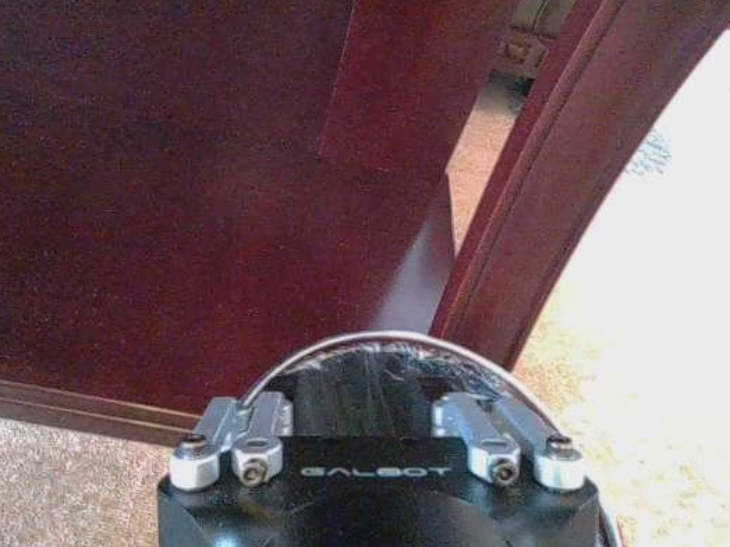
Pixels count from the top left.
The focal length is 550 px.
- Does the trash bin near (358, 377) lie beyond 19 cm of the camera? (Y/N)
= Y.
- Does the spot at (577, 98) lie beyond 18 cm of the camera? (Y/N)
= Y.
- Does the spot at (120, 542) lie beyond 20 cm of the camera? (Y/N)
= Y.
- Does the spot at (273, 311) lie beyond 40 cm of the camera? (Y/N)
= Y.
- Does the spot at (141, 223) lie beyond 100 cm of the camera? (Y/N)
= N.
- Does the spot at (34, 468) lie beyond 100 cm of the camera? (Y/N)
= N.
